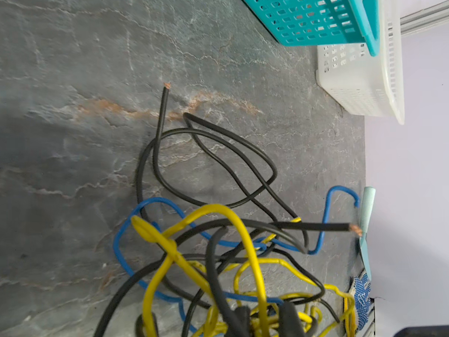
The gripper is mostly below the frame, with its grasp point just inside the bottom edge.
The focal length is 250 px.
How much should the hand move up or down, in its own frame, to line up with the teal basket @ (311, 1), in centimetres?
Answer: up 11.9 centimetres
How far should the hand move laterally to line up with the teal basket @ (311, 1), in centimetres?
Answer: right 4.9 centimetres
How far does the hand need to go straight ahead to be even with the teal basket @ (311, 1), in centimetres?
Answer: 19.6 centimetres
